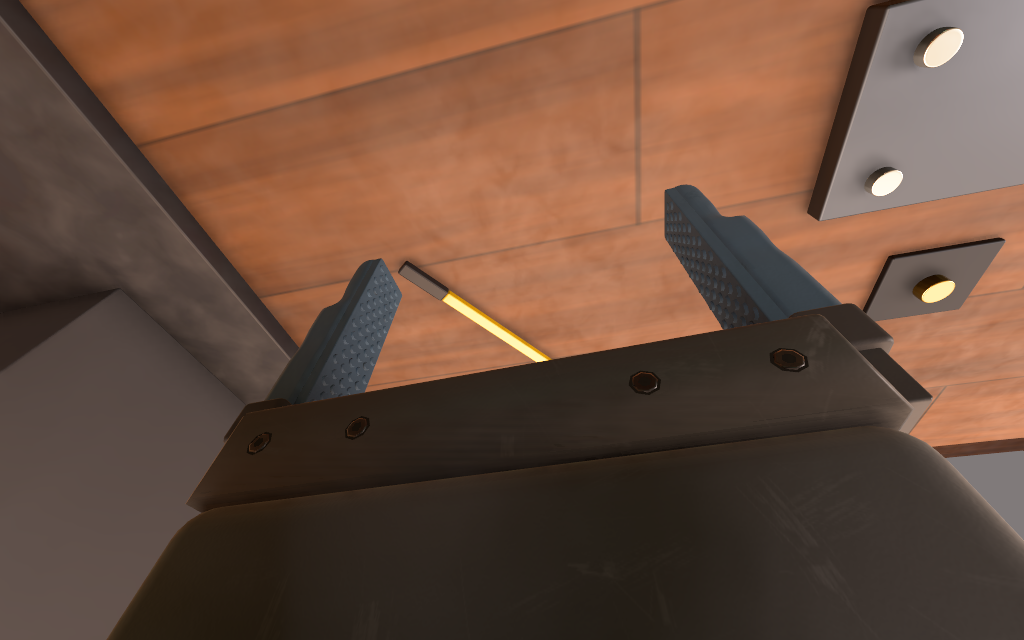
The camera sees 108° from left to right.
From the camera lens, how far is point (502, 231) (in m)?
0.335

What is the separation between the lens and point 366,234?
33.8 cm

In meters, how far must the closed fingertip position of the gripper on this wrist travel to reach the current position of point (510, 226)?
0.190

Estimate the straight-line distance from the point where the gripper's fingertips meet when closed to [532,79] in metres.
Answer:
0.178

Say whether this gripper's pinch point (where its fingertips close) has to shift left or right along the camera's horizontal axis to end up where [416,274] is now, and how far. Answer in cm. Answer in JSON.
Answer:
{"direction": "left", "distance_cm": 9.3}

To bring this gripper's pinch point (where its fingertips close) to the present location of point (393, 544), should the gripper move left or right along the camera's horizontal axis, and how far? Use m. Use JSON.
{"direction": "left", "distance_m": 0.019}

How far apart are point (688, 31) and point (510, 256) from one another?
0.204 m

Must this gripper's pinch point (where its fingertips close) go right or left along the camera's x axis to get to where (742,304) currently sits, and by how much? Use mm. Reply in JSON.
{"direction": "right", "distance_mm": 51}

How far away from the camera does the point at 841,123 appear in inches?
10.57

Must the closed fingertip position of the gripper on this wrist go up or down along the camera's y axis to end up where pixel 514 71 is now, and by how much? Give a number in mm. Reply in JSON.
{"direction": "up", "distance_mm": 142}

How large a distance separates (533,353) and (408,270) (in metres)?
0.163

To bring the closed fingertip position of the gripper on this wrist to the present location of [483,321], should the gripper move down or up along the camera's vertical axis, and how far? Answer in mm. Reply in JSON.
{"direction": "down", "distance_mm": 31}

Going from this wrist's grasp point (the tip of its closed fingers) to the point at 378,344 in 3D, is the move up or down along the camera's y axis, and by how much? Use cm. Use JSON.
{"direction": "down", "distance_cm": 3.8}

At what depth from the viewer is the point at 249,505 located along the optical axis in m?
0.062

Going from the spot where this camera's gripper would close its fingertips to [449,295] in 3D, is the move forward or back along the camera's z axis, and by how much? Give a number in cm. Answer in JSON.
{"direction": "forward", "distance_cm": 22.1}

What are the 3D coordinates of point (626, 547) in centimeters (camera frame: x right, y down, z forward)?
(1.3, 2.6, 4.2)

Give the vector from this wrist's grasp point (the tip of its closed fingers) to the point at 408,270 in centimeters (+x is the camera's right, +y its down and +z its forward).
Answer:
(-10.0, -1.7, 20.1)

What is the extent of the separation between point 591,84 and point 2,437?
48.6 centimetres

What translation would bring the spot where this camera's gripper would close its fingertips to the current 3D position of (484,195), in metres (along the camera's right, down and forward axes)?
(-0.026, -0.075, 0.164)

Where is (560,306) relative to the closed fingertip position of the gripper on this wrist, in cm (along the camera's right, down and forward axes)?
(4.7, 1.5, 23.8)
